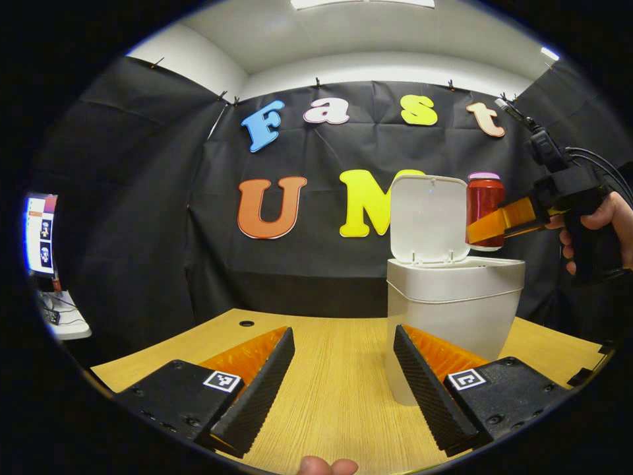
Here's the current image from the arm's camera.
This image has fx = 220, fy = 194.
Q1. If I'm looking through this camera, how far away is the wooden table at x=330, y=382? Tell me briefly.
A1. I'd estimate 31.9 cm.

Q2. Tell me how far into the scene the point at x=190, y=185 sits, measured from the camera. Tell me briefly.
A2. Around 80.3 cm.

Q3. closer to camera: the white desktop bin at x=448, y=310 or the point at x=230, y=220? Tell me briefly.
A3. Looks like the white desktop bin at x=448, y=310.

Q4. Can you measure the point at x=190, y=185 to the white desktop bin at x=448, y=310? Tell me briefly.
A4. They're about 101.0 cm apart.

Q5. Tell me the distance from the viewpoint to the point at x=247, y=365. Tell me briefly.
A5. Close to 8.9 cm.

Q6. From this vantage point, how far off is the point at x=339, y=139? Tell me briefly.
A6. About 80.5 cm from the camera.

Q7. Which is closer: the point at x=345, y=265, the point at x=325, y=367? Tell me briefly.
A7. The point at x=325, y=367 is nearer.

